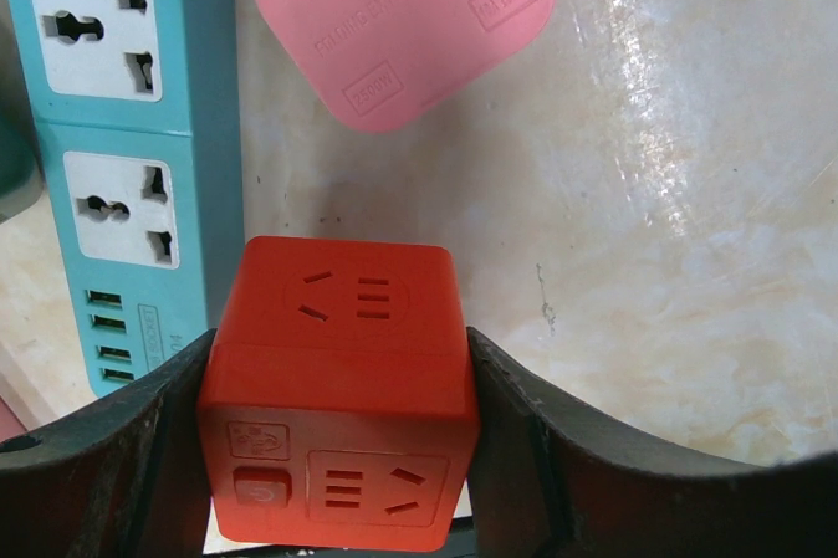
If the wrist rolled 180 degrees so the camera is upside down, would the teal power strip at [126, 30] show up to the right or left of the red cube socket at [337, 411]?
Right.

Leave the leftmost of the two items and take the other. Which one gets taken, the teal power strip at [126, 30] or the pink socket block at [392, 29]?
The pink socket block.

